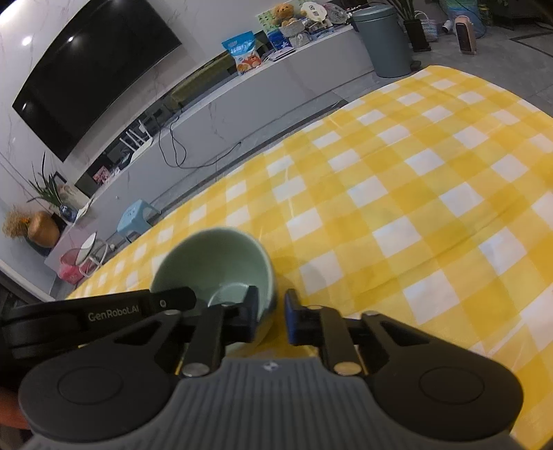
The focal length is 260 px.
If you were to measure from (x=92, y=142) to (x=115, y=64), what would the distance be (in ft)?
2.03

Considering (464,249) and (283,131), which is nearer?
(464,249)

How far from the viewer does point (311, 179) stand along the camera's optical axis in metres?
0.26

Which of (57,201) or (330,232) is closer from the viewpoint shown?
(330,232)

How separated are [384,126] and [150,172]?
1511 millimetres

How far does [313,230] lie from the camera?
21.7 cm

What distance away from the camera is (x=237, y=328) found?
0.09m

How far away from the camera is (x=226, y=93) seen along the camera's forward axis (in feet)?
4.06

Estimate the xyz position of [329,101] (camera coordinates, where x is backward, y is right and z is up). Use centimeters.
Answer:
(-121.9, 30.4, 68.8)

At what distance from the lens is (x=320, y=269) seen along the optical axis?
19.1 centimetres

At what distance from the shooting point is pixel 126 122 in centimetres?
142.7

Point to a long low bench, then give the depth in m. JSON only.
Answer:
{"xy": [242, 90], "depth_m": 1.241}

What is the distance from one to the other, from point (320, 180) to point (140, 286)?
25.9 centimetres

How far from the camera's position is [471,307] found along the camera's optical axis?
115mm

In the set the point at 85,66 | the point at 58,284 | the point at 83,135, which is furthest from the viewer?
the point at 58,284

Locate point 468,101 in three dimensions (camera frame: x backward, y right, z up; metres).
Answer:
(-0.204, 0.226, 0.150)

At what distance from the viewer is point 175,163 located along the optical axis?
1.45 m

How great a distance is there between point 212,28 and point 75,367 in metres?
1.68
